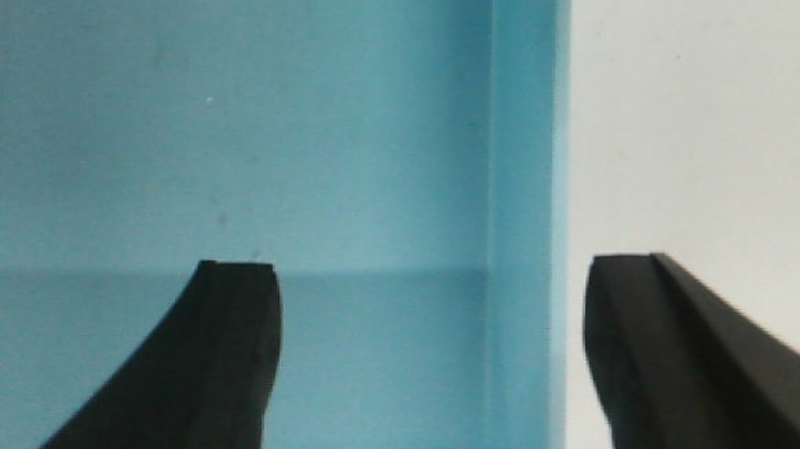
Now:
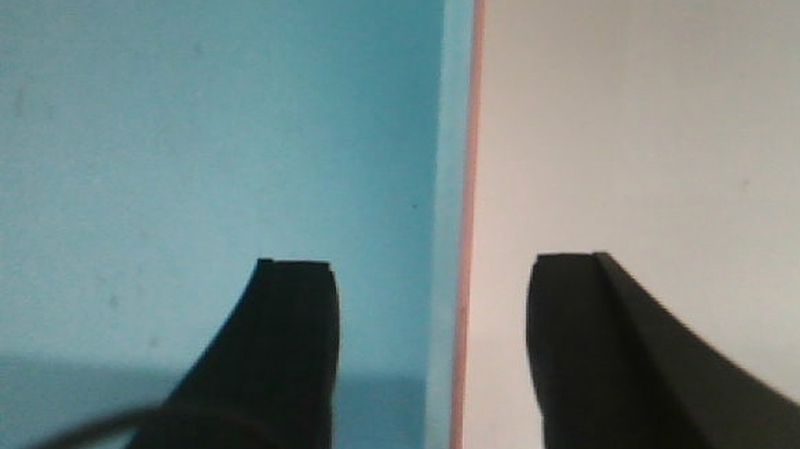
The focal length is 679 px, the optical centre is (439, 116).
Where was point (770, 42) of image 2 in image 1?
[82, 223]
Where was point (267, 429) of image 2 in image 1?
on the gripper
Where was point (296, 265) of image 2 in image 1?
on the gripper
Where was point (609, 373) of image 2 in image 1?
on the gripper
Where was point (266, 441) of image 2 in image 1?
on the gripper
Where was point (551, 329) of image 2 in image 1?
on the gripper
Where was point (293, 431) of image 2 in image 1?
on the gripper
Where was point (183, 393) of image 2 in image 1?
on the gripper
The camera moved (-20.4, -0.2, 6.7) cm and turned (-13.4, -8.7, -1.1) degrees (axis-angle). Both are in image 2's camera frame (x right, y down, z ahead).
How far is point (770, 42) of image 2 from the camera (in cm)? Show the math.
Match in image 1: (82, 223)
Lens distortion: small
Without the rotation = (82, 223) rotated by (13.4, 8.7, 1.1) degrees = (207, 56)
Parallax in x = 207 - 770 = -563 px
Pixels from centre = 207 - 439 = -232 px
Depth = (focal length × move right - pixels from centre × move ahead) / parallax = (679 × (-20.4) - (-232) × 6.7) / (-563) = (-13851.6 - (-1554.4)) / (-563) = -12297.2 / (-563) = 21.8 cm
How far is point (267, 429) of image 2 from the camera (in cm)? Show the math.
Match in image 1: it moves with the camera, so can't triangulate
Estimated depth ≈ 7.2 cm
